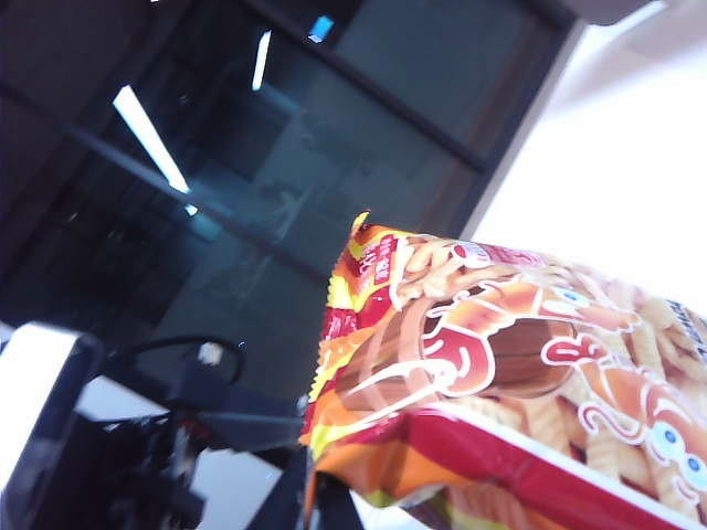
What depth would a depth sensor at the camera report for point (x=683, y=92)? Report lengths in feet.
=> 1.5
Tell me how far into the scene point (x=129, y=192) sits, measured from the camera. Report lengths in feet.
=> 8.6
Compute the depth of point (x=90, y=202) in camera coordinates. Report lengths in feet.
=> 8.5
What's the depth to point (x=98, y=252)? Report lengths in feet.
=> 8.5
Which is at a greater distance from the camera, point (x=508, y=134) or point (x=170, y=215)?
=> point (x=508, y=134)
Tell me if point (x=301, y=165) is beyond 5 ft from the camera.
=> Yes
